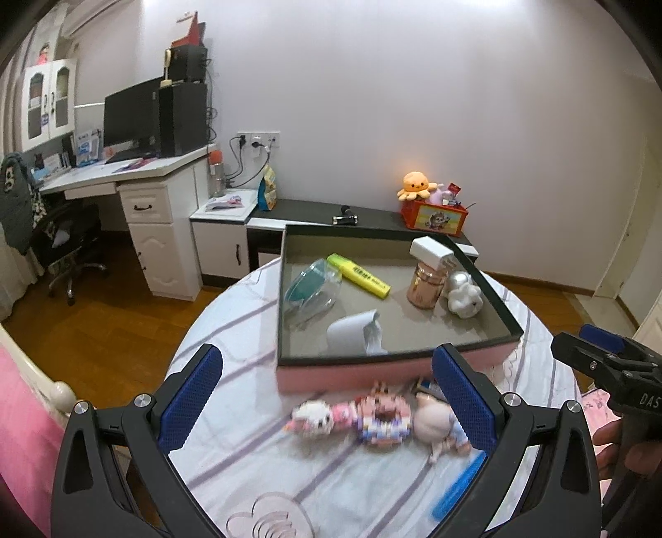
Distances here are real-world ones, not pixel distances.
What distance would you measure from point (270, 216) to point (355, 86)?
80.4cm

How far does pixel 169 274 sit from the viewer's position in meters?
1.119

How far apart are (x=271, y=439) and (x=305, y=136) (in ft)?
4.386

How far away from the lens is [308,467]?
0.530ft

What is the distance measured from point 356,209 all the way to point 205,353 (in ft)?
4.427

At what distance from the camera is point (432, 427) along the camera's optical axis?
171 mm

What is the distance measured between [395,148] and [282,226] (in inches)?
28.88

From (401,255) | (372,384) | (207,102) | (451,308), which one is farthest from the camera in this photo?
(207,102)

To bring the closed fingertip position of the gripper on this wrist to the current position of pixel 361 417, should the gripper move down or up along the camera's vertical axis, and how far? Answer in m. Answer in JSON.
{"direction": "down", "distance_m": 0.089}

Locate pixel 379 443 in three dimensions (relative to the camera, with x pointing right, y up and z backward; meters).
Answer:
(0.046, -0.143, -0.174)

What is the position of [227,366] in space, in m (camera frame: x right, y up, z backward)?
(-0.099, -0.095, -0.233)

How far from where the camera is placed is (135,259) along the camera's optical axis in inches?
56.89

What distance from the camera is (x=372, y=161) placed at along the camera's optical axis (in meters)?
1.266

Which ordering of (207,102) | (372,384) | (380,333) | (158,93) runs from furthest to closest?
(207,102), (158,93), (380,333), (372,384)

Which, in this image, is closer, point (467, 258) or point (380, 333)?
point (380, 333)

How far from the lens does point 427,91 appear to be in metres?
1.003

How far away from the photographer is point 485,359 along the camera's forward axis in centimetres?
23.4

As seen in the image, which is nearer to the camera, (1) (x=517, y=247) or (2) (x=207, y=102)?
(2) (x=207, y=102)

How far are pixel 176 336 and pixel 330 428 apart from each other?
113.7 centimetres

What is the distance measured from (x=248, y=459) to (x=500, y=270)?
80.25 inches

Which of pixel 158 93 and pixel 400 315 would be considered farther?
pixel 158 93

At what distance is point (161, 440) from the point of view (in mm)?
51

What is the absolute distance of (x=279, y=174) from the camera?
4.372 feet

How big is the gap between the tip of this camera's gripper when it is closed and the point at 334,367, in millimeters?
82

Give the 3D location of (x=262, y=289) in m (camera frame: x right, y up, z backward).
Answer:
(-0.083, -0.023, -0.333)

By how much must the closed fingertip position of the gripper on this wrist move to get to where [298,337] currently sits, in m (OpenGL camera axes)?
(-0.028, -0.037, -0.143)

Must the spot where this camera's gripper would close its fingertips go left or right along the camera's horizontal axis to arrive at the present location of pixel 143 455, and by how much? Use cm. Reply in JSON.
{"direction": "left", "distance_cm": 4.5}
